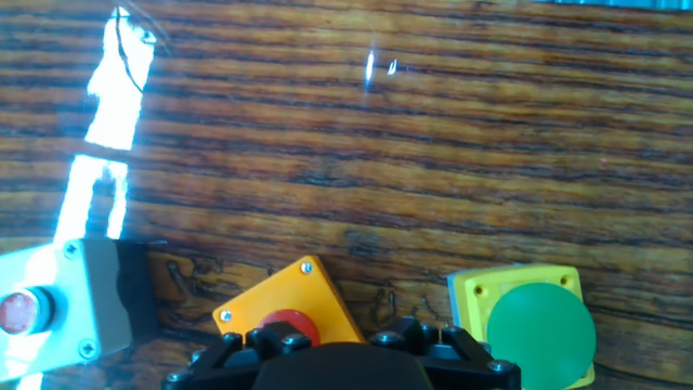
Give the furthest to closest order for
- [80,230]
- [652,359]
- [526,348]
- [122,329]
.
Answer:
1. [80,230]
2. [652,359]
3. [122,329]
4. [526,348]

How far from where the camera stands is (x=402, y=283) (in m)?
0.368

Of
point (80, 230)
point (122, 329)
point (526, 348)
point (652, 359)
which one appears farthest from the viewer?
point (80, 230)

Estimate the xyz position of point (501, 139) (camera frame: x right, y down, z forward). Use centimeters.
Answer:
(11.8, -4.0, 38.0)

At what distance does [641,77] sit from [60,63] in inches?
18.26

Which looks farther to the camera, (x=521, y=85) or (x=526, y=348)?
(x=521, y=85)

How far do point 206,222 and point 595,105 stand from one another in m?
0.314

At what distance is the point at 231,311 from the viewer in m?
0.309

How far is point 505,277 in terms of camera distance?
302mm

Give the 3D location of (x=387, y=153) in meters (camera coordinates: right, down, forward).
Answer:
(0.029, -0.029, 0.382)

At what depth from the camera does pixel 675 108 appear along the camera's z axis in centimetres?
37.7

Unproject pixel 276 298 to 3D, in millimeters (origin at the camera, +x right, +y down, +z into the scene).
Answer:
(-46, 68, 307)

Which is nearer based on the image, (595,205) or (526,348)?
(526,348)

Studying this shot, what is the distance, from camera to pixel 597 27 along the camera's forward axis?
1.272ft

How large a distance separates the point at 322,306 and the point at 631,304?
0.230 metres

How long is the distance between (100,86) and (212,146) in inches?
4.18

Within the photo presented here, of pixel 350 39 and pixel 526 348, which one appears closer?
pixel 526 348

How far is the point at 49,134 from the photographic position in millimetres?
394

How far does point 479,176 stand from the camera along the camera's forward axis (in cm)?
37.6

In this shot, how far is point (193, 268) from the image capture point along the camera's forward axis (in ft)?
1.233

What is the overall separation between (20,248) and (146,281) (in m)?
0.109

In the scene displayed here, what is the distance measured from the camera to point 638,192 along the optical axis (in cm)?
36.9

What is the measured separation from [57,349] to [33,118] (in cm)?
20.4
